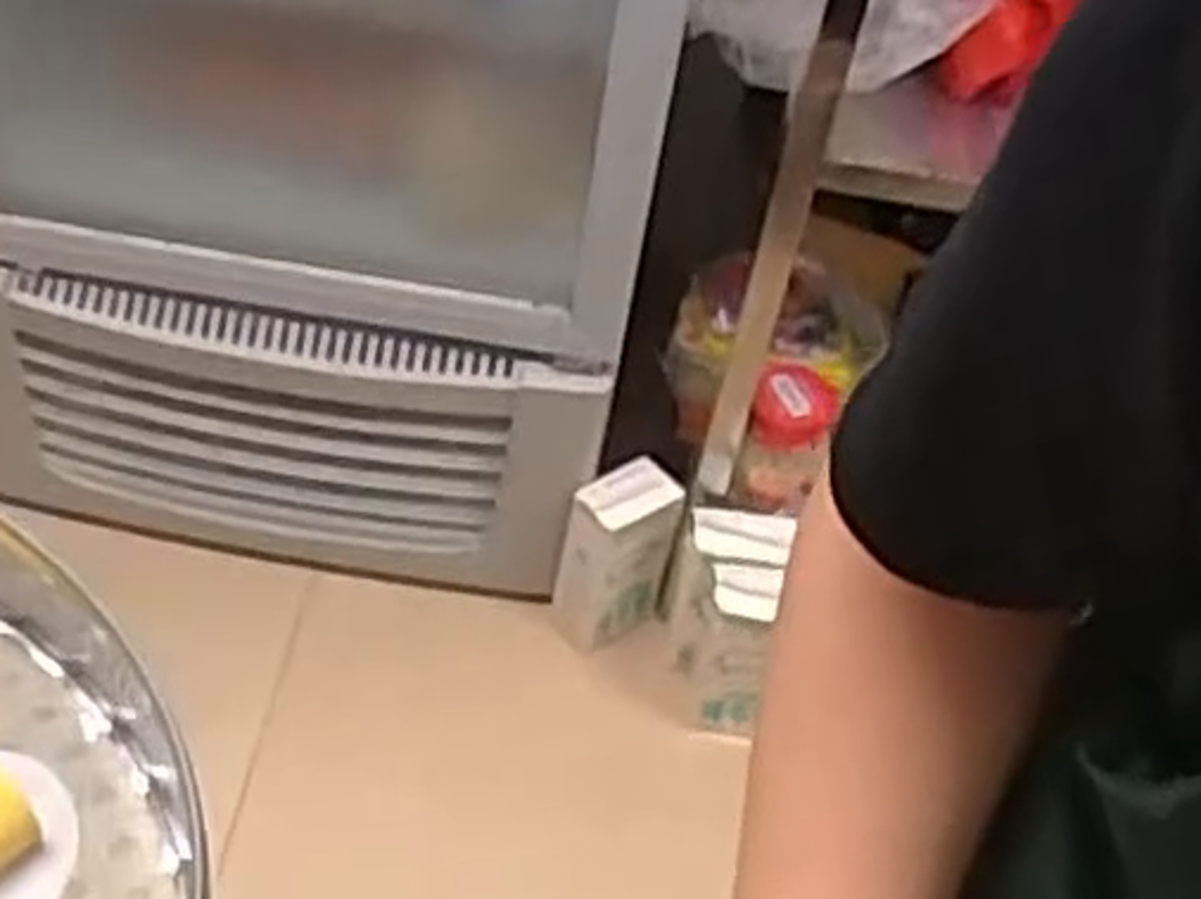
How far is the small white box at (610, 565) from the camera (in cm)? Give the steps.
Endpoints: (640, 456), (591, 650)
Actual size ≈ 20.5 cm
Apparent size = √((640 − 591)² + (650 − 456)²) = 200 px
Focal length ≈ 1600 px
Depth = focal length × actual size ÷ apparent size = 1600 × 20.5 ÷ 200 = 164.0 cm
